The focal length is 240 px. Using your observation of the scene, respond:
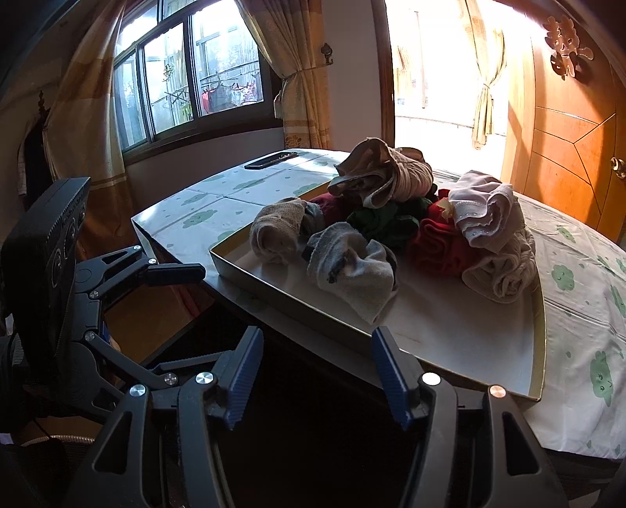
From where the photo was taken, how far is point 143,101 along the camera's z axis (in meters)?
1.215

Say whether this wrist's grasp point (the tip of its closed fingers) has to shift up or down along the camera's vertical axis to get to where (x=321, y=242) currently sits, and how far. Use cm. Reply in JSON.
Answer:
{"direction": "up", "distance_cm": 6.0}

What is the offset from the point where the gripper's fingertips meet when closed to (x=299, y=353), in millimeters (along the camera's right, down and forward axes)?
(-13, 29, 48)

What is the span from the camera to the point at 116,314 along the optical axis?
1.211 meters

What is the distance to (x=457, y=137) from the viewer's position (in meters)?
2.086

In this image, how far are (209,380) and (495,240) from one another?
212mm

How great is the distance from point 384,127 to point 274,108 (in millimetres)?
583

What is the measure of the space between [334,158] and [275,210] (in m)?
0.414

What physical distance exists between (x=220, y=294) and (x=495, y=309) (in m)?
0.263

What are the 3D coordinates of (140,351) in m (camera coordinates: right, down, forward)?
(-0.953, 0.452, 0.997)

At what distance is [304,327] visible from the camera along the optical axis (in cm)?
18.5

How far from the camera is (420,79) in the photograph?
72.12 inches

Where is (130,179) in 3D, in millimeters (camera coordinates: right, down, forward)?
(-1656, -792, 1567)

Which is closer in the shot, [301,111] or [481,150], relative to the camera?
[301,111]

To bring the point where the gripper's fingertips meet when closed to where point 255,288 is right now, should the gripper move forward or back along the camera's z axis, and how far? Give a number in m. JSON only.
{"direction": "forward", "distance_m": 0.075}

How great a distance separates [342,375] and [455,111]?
9.816 feet

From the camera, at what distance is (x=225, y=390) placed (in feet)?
0.226

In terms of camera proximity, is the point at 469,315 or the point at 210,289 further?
the point at 210,289

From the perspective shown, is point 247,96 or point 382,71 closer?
point 382,71

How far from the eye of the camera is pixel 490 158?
6.813 feet

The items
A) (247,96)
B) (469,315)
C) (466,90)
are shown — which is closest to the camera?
(469,315)

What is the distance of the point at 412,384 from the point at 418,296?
136 mm

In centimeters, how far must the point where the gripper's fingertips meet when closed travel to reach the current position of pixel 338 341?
4.8

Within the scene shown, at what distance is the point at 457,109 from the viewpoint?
1902 millimetres

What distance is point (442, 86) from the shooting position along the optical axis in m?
1.799

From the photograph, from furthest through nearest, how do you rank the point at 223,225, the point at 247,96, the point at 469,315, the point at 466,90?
the point at 466,90, the point at 247,96, the point at 223,225, the point at 469,315

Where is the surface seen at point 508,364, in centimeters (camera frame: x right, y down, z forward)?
(14.9, 7.3, 12.8)
